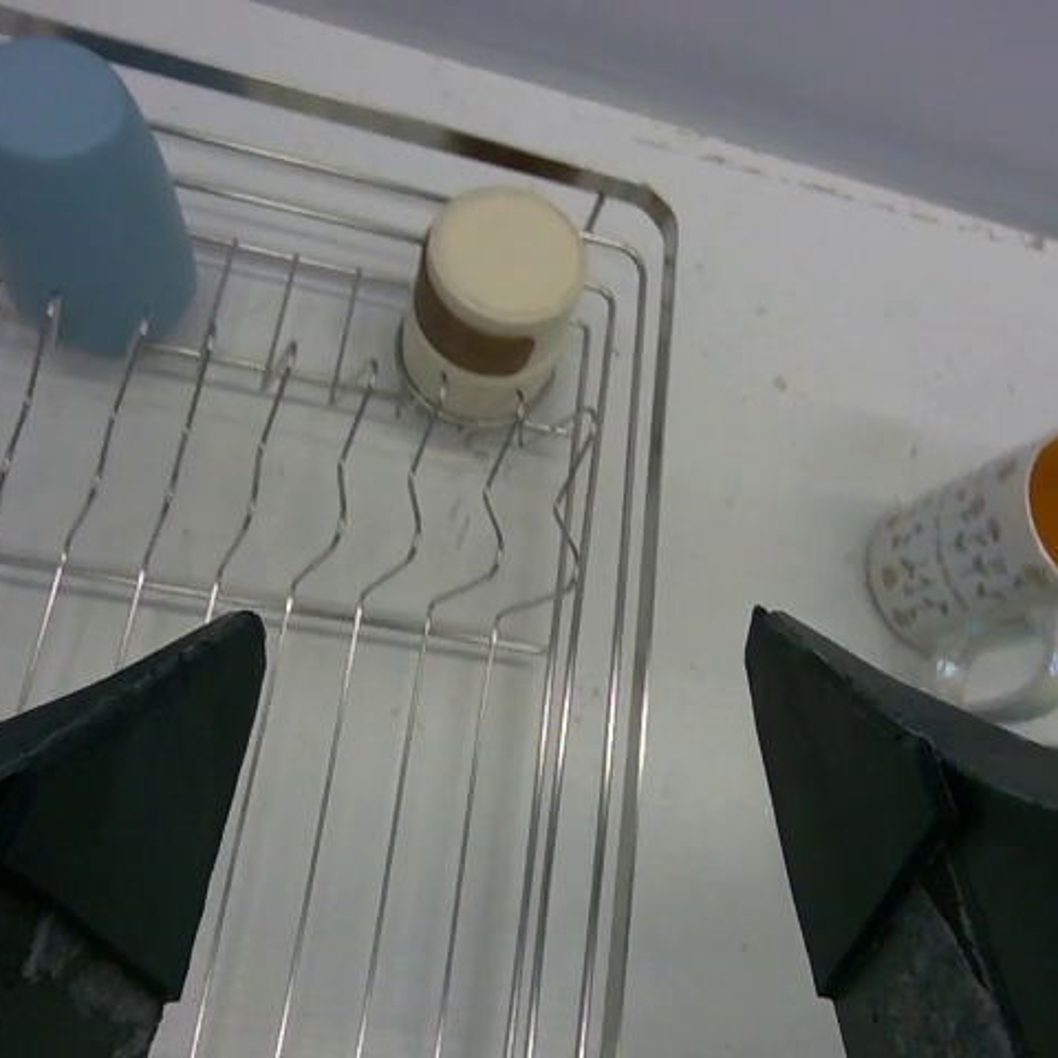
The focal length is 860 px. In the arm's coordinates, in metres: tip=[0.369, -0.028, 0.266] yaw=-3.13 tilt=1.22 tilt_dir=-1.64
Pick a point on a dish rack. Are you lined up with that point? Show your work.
Dish rack: at (49, 505)
Where the gripper would land if it went straight down: (386, 789)
Gap right in the image ≈ -0.155 m
Gap up in the image ≈ 0.116 m
Image right, in the arm's axes = (cos(yaw), sin(yaw)) = (cos(-3.13), sin(-3.13)) = (-1.000, -0.012)
Image up, in the arm's axes = (-sin(yaw), cos(yaw)) = (0.012, -1.000)
Move = gap right × image right + gap up × image up = -0.155 × (-1.000, -0.012) + 0.116 × (0.012, -1.000) = (0.156, -0.114) m
Target = tip + move = (0.369, -0.028) + (0.156, -0.114) = (0.525, -0.142) m
Distance to move = √(0.156² + (-0.114)²) = 0.193 m
Lined up (within 0.02 m)? 0.193 ≥ 0.02, so no
